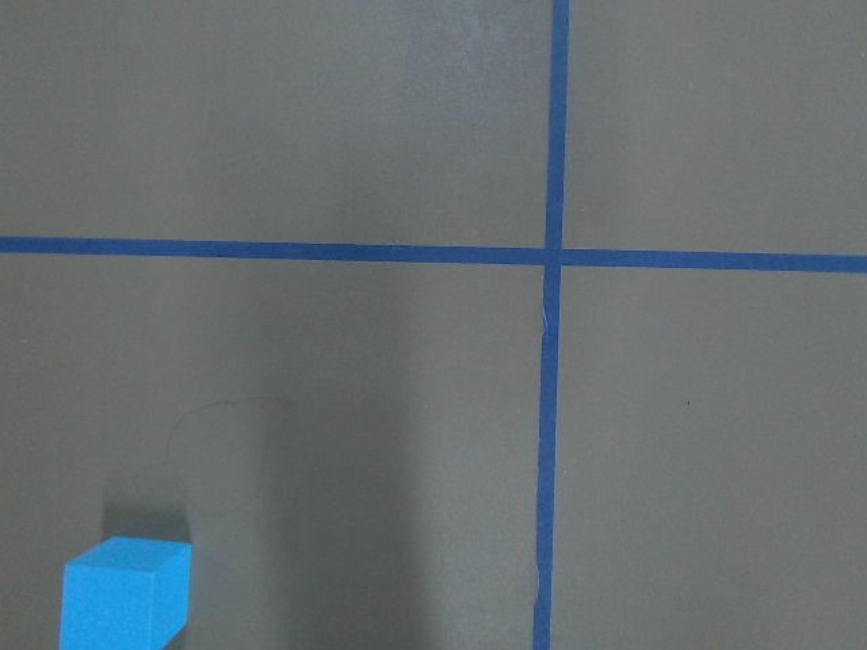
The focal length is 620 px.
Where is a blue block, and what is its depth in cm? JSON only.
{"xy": [128, 585], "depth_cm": 33.9}
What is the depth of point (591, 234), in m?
0.379
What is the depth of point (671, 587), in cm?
37.4
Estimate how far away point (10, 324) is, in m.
0.391
